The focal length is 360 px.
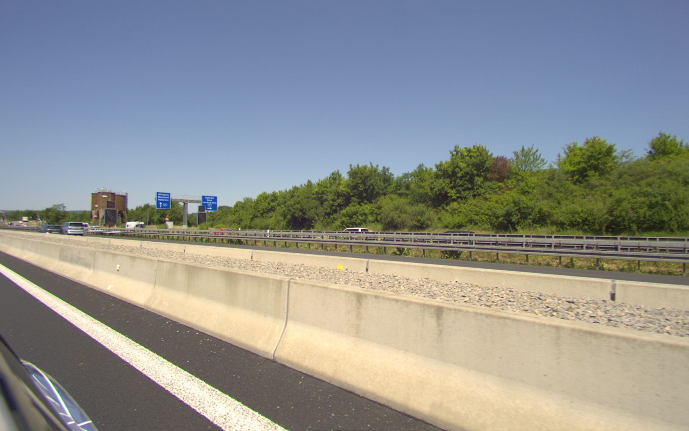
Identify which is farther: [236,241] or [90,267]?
[236,241]

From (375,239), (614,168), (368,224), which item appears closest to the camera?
(375,239)

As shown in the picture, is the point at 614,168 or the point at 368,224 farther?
the point at 368,224

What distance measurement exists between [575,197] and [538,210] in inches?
152

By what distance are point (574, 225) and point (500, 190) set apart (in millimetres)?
10153

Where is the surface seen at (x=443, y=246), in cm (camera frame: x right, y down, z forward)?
(550, 167, 1895)

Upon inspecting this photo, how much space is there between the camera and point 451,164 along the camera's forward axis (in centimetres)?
5089

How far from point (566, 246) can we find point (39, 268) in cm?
2202

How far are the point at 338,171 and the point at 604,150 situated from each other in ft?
148

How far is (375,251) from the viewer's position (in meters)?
24.5

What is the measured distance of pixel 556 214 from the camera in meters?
37.1

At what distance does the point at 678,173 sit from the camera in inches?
1296

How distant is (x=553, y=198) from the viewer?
38404mm

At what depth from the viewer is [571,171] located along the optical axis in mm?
41383

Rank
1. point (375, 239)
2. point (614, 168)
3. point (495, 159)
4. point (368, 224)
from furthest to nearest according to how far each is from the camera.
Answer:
point (368, 224) → point (495, 159) → point (614, 168) → point (375, 239)

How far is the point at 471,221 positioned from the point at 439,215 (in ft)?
17.4

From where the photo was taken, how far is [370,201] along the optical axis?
200 feet

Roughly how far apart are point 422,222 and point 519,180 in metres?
12.9

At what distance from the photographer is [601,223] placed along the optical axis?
33.2 meters

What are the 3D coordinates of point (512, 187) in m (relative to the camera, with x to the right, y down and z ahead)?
(20.81, -3.09, 42.87)

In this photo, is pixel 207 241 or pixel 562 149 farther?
pixel 562 149

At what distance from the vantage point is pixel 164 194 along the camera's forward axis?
253 ft

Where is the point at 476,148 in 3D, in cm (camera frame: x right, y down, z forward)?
(1934, -897, 5050)
